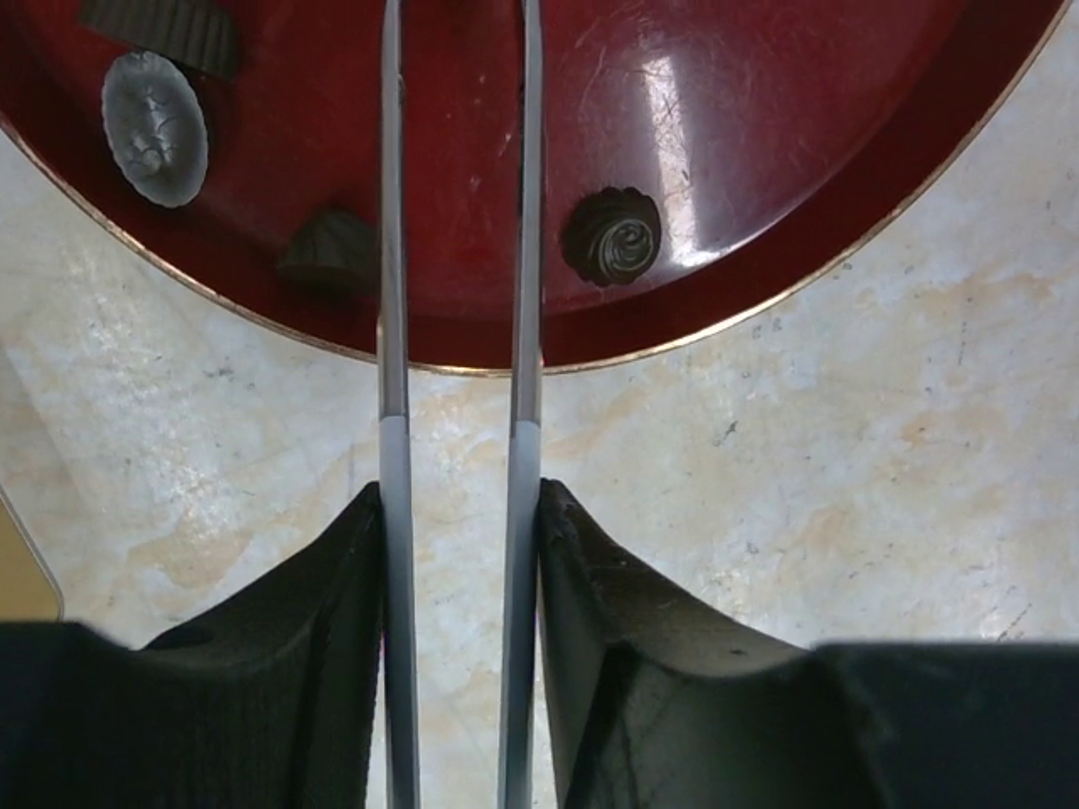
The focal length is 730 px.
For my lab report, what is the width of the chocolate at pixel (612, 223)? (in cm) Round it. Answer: 3 cm, roughly.
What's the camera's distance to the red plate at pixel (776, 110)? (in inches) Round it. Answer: Looks like 8 in.
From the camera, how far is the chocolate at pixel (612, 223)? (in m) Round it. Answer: 0.20 m from the camera.
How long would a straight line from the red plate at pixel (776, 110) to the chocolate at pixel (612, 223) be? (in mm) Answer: ~61 mm
